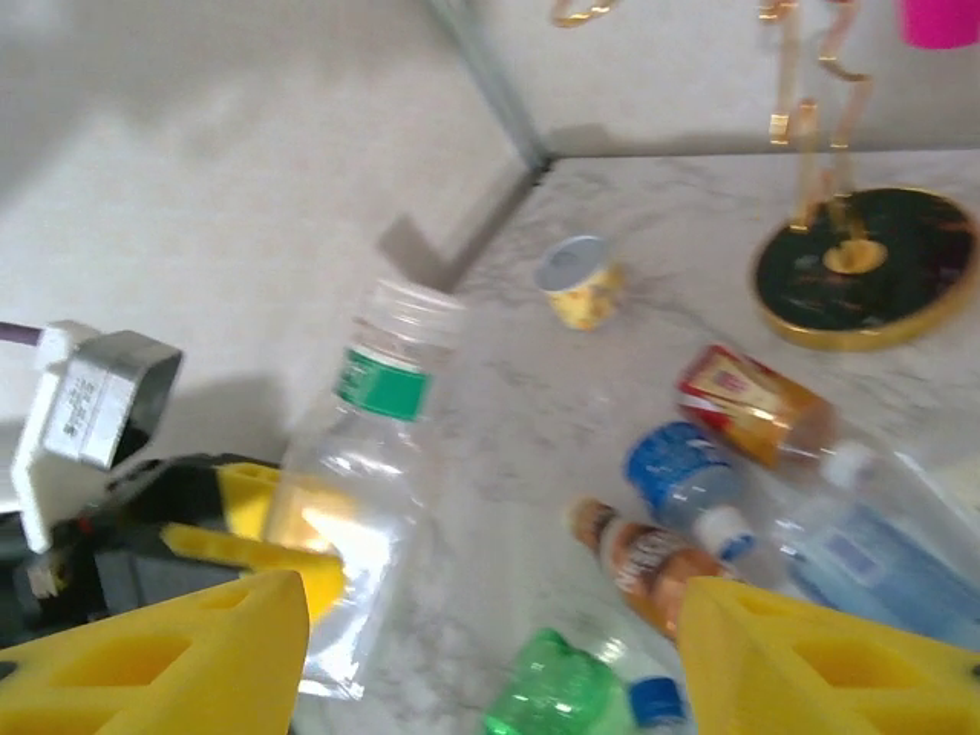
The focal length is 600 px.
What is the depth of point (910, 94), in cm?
50.5
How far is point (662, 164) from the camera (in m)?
0.707
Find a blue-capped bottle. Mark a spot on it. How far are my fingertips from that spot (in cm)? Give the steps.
Where the fingertips would meet: at (493, 605), depth ≈ 9.3 cm
Blue-capped bottle: at (685, 478), depth ≈ 38.4 cm
Forward = object depth - fingertip depth = 38.4 - 9.3 = 29.1 cm
Right of the fingertips ≈ 12.4 cm
Down from the fingertips ≈ 3.2 cm
Distance = sqrt(forward^2 + right^2 + down^2) = sqrt(29.1^2 + 12.4^2 + 3.2^2) = 31.8 cm
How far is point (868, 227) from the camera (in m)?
0.473
